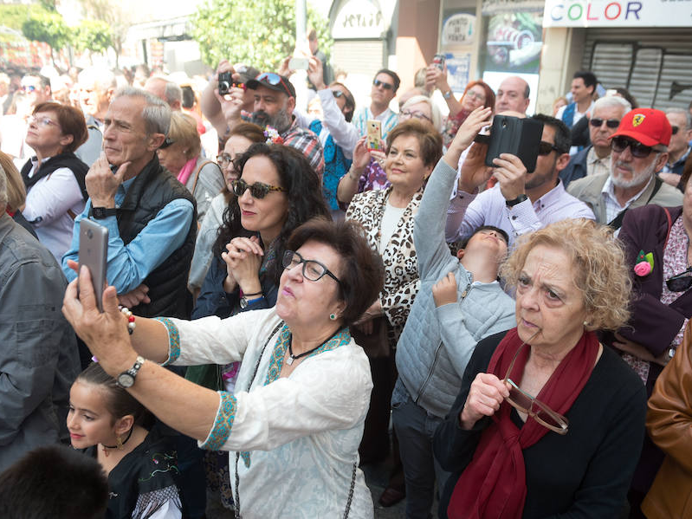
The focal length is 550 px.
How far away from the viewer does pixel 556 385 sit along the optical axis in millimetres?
1704

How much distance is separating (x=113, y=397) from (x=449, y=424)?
4.21 feet

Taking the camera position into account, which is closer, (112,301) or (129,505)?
(112,301)

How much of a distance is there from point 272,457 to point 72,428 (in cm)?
91

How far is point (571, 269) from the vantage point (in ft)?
5.64

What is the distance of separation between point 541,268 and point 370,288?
23.3 inches

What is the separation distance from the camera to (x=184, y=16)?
24625mm

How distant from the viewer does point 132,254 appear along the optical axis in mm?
2693

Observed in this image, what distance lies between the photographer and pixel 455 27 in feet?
49.7

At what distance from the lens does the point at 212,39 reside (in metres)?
16.6

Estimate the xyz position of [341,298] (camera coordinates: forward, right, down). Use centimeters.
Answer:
(192, -1, 14)

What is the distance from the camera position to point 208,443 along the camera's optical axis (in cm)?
144

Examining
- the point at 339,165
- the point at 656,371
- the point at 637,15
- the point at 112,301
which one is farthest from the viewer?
the point at 637,15

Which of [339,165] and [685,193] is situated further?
[339,165]

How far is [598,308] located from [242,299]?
152 centimetres

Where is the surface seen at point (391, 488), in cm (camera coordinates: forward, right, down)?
(323, 27, 136)

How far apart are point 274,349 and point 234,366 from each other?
615 millimetres

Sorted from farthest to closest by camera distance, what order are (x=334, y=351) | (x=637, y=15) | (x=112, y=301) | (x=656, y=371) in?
(x=637, y=15) → (x=656, y=371) → (x=334, y=351) → (x=112, y=301)

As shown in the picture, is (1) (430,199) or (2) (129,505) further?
(1) (430,199)

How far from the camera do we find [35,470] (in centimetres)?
142

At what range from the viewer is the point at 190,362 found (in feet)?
6.65

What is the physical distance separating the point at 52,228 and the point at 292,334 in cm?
238

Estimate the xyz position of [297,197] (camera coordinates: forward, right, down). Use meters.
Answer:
(2.66, -0.24, -0.30)
